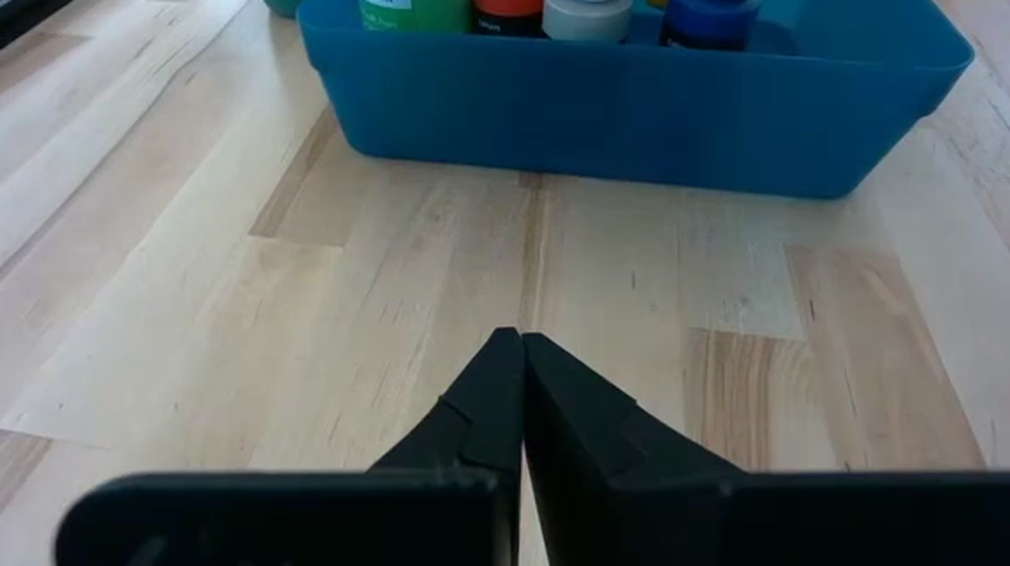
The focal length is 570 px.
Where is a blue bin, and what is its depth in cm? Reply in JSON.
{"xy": [639, 101], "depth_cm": 22.0}
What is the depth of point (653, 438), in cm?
6.5
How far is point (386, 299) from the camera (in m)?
0.22
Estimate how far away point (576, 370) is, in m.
0.09
